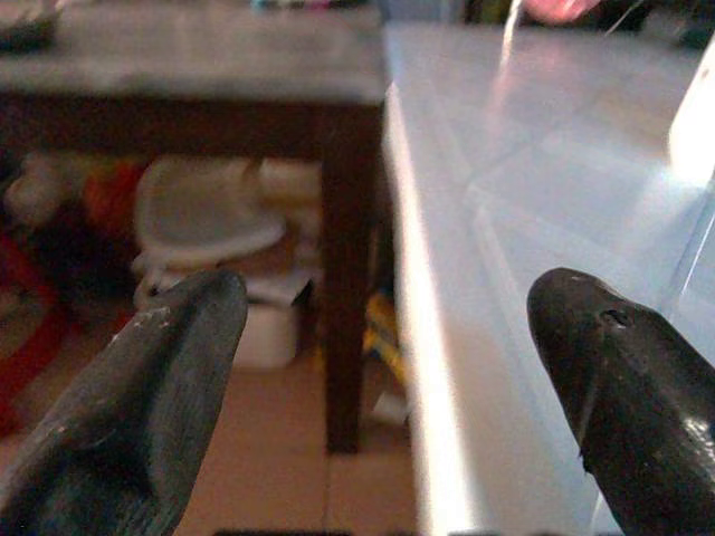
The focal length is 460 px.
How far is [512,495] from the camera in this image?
0.370 feet

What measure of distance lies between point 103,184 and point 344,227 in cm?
69.1

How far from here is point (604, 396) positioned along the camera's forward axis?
7.2cm

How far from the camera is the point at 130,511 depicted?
6.1 centimetres

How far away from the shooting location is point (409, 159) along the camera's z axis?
0.272 metres

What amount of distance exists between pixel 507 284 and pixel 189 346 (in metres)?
0.137

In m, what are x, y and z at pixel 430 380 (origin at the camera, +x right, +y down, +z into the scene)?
(0.023, 0.038, 0.153)

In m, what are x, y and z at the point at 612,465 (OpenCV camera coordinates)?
(0.039, 0.031, 0.071)

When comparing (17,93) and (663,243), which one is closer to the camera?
(663,243)

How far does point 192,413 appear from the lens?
0.073m

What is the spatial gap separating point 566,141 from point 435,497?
0.261 m

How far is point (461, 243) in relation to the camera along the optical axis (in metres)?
0.200

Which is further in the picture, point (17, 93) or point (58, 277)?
point (58, 277)

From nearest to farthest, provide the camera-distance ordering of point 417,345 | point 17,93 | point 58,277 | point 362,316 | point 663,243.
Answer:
1. point 417,345
2. point 663,243
3. point 17,93
4. point 362,316
5. point 58,277

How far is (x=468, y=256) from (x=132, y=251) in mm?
984

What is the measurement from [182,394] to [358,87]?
0.388 m

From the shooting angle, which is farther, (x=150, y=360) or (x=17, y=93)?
(x=17, y=93)

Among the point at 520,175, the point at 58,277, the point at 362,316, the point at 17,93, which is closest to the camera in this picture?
the point at 520,175

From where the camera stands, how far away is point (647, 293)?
178 mm

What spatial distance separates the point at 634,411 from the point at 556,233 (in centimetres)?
15.7

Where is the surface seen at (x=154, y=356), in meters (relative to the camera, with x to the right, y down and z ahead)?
(-0.030, 0.013, 0.065)

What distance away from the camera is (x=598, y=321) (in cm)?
7.7

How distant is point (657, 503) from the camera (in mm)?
62
